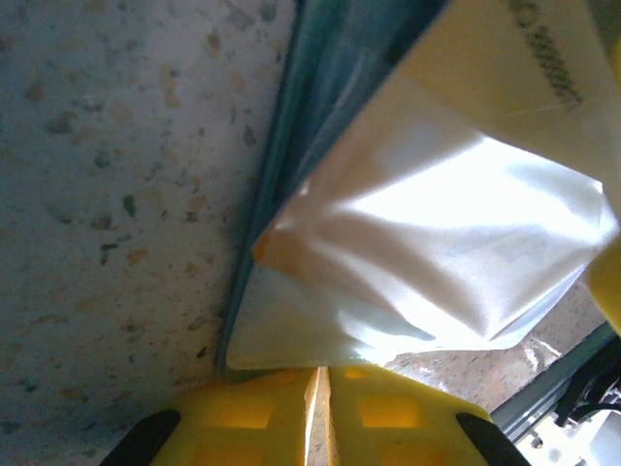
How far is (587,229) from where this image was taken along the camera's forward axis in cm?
14.6

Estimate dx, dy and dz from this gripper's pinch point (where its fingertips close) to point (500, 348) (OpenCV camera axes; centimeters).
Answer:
(7.8, 1.4, 6.3)

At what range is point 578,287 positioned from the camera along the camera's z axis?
7.53 inches

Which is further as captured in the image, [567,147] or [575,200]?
[575,200]

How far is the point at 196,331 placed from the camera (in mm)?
66

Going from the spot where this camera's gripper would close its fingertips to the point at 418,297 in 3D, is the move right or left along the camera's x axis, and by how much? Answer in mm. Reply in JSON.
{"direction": "right", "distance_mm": 26}

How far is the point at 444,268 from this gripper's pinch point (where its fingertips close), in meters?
0.042

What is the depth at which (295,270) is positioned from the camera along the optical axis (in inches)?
2.78

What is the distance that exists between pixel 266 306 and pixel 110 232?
31mm

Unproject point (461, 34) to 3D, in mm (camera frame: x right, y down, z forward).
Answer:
(27, -35, 66)

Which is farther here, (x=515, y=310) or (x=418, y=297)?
(x=515, y=310)

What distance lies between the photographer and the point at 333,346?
8.9 centimetres

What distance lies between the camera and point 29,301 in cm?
4.9

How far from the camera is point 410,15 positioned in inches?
2.35

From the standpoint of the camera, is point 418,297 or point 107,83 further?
point 418,297

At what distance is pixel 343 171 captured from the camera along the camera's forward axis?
0.212 ft

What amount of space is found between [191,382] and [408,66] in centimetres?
6.9

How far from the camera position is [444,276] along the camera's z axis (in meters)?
0.099

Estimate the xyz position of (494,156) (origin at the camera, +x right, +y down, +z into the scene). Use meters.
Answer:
(0.041, -0.017, 0.085)

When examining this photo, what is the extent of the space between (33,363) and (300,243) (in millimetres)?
43

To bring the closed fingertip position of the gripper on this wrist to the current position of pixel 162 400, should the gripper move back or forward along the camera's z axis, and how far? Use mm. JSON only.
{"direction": "back", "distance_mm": 24}

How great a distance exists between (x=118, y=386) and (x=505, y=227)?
0.325ft

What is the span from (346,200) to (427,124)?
0.068 feet

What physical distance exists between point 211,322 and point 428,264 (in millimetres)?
52

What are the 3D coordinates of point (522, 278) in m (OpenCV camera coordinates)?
(0.075, 0.016, 0.133)

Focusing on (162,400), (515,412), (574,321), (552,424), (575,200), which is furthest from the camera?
(552,424)

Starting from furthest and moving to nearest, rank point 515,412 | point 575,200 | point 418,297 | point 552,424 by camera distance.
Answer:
point 552,424 > point 515,412 > point 575,200 > point 418,297
